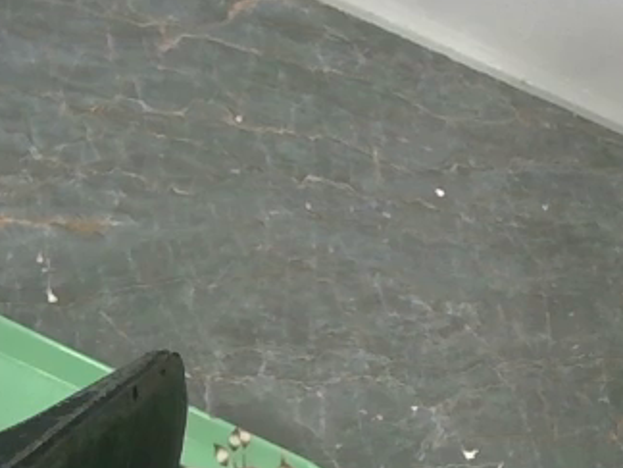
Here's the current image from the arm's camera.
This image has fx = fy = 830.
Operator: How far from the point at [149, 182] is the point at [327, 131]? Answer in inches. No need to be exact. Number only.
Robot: 6
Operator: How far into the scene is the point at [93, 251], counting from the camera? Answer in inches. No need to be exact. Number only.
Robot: 20
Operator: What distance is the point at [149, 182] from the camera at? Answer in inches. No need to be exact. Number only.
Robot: 21
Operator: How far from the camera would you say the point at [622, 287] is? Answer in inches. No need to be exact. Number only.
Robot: 25
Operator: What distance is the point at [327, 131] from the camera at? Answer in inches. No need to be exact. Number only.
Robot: 24
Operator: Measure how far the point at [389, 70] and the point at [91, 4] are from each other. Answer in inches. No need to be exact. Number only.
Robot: 9
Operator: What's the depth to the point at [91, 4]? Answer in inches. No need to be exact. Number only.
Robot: 24
